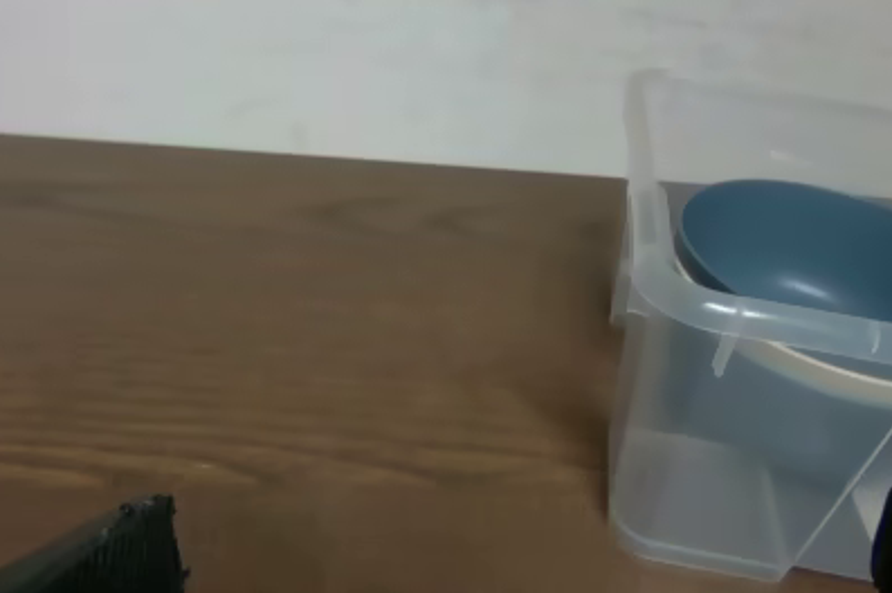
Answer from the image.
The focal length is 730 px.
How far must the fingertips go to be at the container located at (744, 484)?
approx. 20.3 cm
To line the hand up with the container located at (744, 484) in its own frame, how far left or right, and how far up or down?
right by 8.7 cm, down by 12.0 cm
